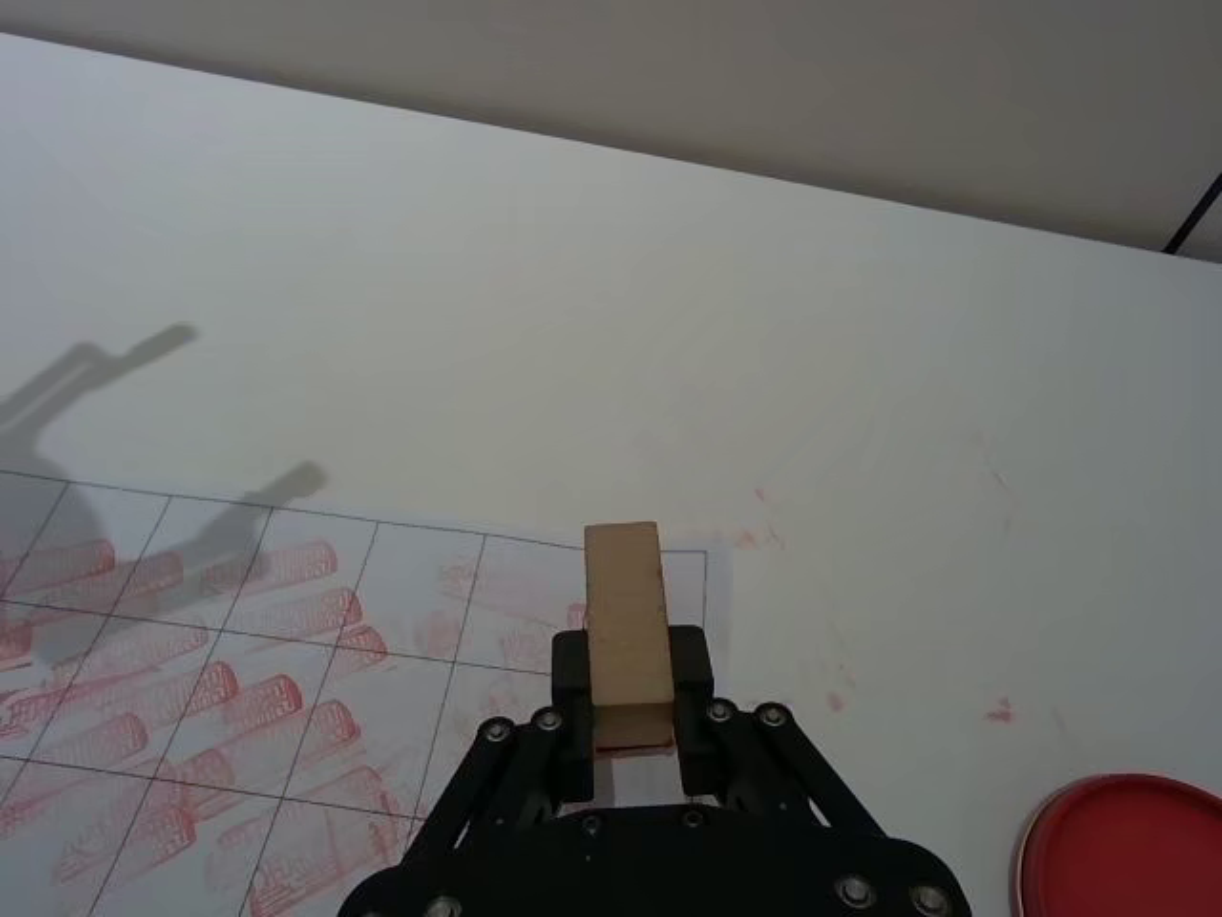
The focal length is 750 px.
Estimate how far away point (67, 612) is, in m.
0.21
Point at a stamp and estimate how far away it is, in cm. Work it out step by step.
Position in the image: (629, 616)
Opposite edges: (619, 524), (637, 753)
Apparent size = √((637 − 619)² + (753 − 524)²) = 230 px
True size ≈ 5.0 cm
Distance from the camera = focal length × true size ÷ apparent size = 750 × 5.0 ÷ 230 = 16.3 cm
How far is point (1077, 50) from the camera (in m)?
0.26
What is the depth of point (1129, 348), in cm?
25.6
